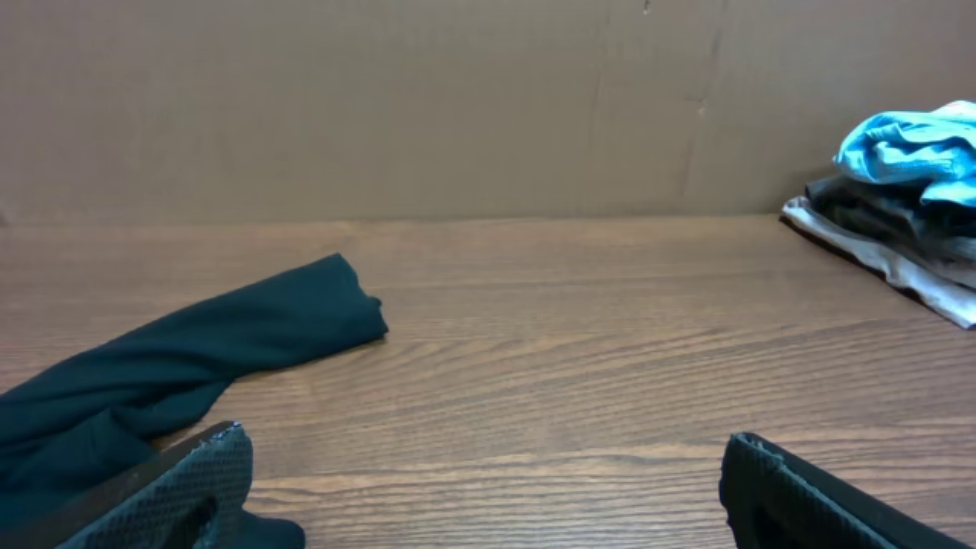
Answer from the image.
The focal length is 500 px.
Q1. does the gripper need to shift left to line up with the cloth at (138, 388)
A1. Yes

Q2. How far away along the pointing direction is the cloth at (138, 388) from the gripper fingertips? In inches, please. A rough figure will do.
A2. 7in

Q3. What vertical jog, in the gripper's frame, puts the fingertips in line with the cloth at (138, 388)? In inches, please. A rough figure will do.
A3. 5in down

